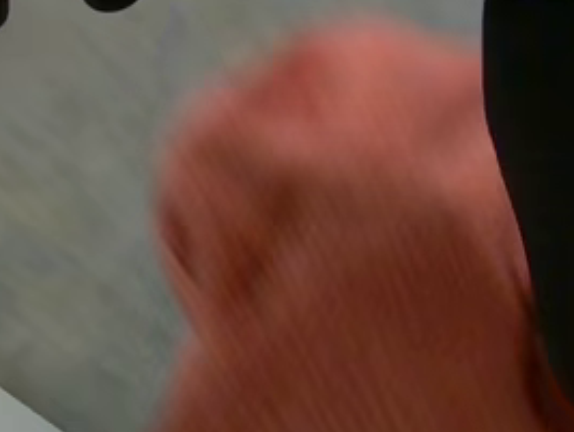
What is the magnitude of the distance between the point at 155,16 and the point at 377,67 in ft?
1.002

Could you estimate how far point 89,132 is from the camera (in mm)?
502

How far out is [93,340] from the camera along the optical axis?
1.703 feet

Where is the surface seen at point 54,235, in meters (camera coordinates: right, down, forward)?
(-0.141, 0.011, 0.504)

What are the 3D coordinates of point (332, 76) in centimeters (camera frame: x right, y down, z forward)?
(1.0, -3.5, 22.6)

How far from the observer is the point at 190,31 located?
20.11 inches

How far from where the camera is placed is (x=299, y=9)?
52.6 cm

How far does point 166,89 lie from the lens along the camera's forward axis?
1.678 ft

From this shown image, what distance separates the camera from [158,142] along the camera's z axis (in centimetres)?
51.4

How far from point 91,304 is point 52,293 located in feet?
0.082

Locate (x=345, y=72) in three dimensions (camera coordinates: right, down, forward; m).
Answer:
(0.014, -0.036, 0.227)

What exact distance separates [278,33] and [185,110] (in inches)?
2.77

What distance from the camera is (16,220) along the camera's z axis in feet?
1.631

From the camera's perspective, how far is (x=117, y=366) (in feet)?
1.723

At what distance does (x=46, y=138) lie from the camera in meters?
0.496
